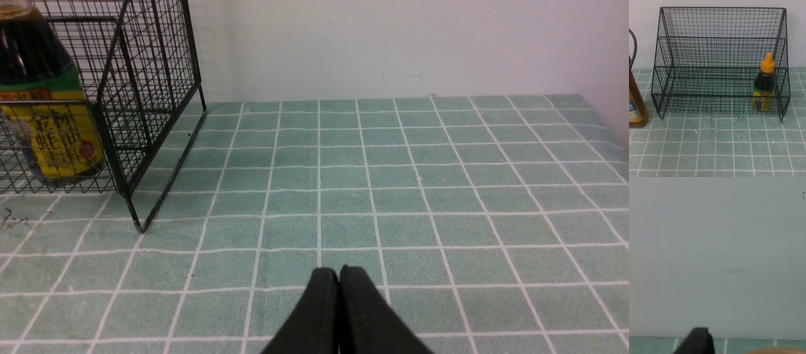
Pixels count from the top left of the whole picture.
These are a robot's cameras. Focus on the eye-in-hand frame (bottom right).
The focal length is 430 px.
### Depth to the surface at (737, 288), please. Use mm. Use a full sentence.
The camera sees the surface at (737, 288) at a depth of 374 mm.

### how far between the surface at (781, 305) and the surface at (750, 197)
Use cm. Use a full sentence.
Measured point to point, the surface at (781, 305) and the surface at (750, 197) are 11.3 cm apart.

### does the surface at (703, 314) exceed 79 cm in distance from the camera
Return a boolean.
false

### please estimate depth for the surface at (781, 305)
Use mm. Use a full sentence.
The surface at (781, 305) lies at roughly 381 mm from the camera.

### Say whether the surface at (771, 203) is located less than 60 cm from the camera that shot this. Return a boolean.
true

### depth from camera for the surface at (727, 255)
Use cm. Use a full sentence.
The surface at (727, 255) sits 35.3 cm from the camera.

